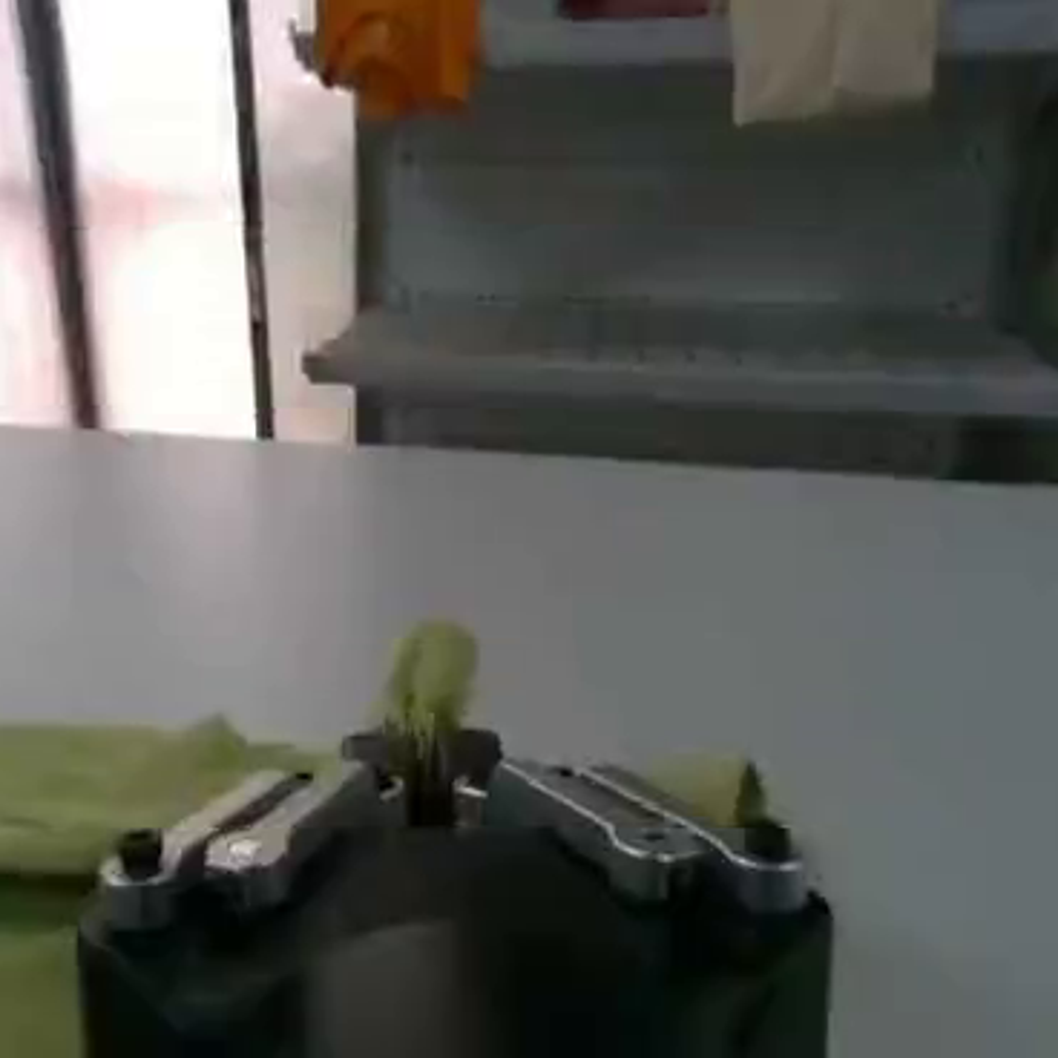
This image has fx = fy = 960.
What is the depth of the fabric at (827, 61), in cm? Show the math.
Actual size ≈ 19.0 cm
Opposite edges: (734, 61), (932, 61)
Apparent size = 932 − 734 = 198 px
Depth = focal length × actual size ÷ apparent size = 960 × 19.0 ÷ 198 = 92.1 cm
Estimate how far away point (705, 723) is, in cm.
34.1
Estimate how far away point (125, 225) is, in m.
1.842
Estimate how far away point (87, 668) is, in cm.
38.4
